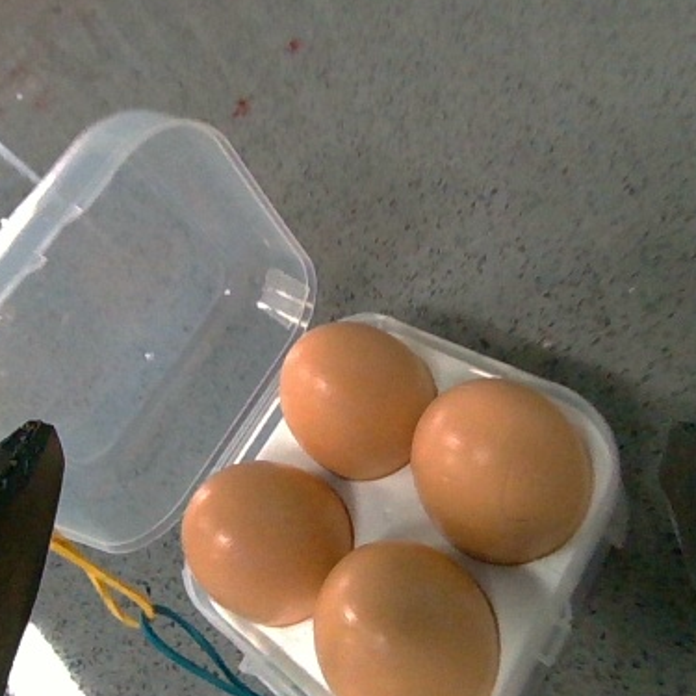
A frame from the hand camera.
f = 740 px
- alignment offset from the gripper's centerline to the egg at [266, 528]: 1.3 cm left, then 7.9 cm down
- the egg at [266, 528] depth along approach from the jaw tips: 5.4 cm
